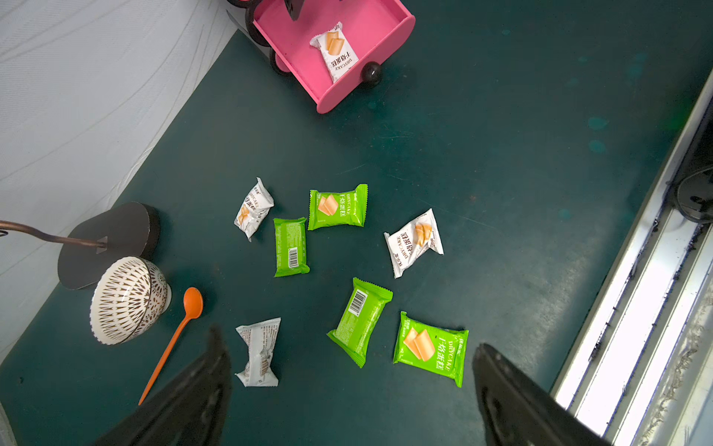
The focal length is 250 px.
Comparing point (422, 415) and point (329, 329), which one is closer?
point (422, 415)

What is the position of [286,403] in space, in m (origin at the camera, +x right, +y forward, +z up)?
(-0.081, 0.309, -0.218)

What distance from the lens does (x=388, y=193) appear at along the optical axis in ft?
1.117

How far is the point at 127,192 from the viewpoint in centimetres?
49.4

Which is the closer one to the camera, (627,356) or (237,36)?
(627,356)

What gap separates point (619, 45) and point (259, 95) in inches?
20.52

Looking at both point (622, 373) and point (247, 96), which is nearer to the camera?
point (622, 373)

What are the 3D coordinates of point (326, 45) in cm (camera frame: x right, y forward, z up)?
(-3.6, 34.5, 22.0)

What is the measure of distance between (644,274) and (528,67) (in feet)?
0.847

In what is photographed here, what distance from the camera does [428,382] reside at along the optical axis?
0.894ft

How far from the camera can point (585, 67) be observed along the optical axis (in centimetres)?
31.0

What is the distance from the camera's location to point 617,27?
1.021ft

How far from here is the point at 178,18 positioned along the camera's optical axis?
1.522 ft

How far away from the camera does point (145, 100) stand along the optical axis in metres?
0.469

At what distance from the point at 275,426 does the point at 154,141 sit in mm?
529

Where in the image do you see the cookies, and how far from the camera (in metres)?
(337, 208), 0.333 metres

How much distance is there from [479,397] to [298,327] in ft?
0.898

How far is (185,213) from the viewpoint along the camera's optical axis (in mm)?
436
